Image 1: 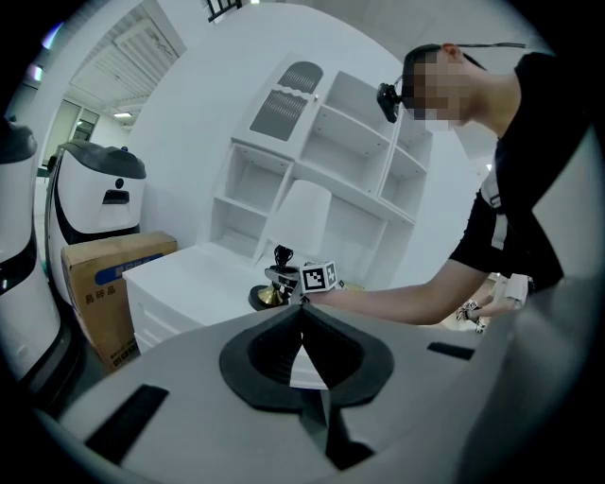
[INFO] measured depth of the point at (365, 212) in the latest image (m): 0.915
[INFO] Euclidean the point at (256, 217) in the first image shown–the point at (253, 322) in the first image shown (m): 0.810
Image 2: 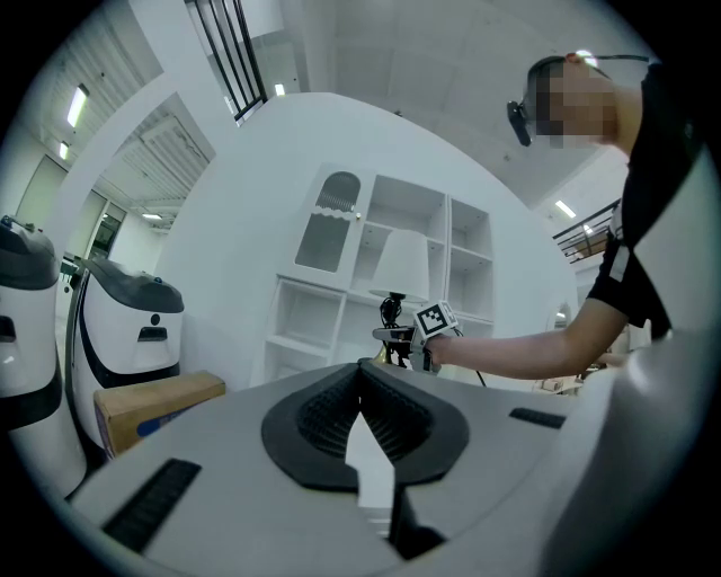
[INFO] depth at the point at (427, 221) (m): 1.048
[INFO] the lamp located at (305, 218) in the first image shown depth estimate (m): 0.339
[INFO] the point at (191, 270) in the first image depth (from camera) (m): 0.403
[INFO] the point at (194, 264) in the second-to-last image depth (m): 0.445
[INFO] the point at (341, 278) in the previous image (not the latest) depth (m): 0.990
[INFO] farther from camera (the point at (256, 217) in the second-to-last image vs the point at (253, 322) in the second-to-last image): point at (256, 217) in the second-to-last image
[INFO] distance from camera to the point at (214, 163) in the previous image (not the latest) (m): 0.741
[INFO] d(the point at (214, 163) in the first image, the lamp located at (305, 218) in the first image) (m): 0.808
